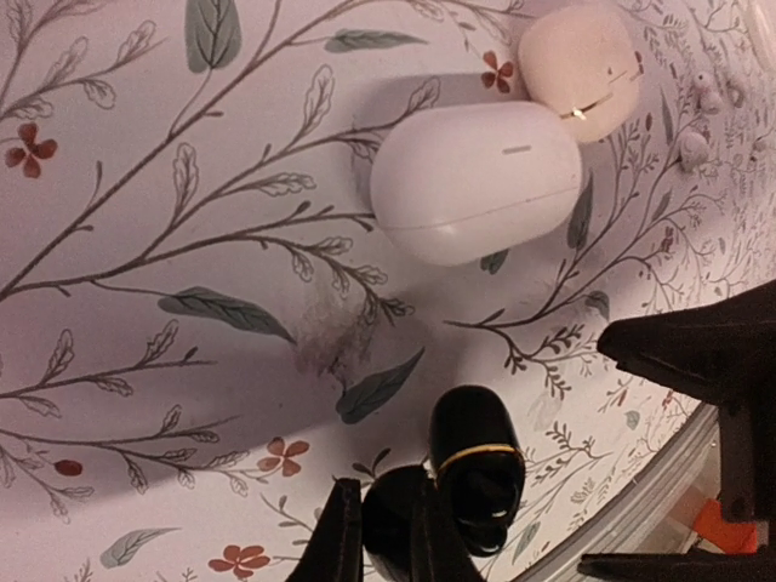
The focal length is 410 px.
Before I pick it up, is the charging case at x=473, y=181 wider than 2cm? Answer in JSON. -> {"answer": true}
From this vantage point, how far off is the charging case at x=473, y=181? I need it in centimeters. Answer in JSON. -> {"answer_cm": 9.0}
